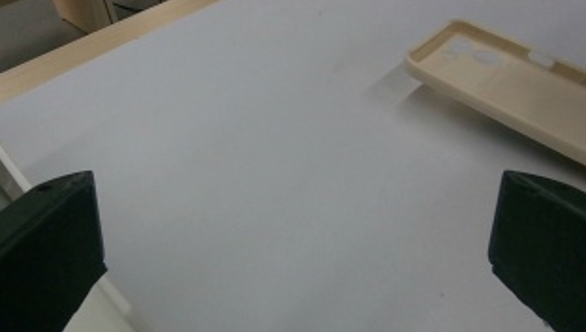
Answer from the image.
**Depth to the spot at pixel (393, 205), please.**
24.9 centimeters.

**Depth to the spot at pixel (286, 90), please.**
33.3 centimeters.

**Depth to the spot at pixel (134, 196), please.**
25.5 centimeters.

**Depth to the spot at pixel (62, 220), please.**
7.4 centimeters.

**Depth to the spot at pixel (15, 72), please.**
41.0 centimeters.

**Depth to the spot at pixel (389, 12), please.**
42.5 centimeters.

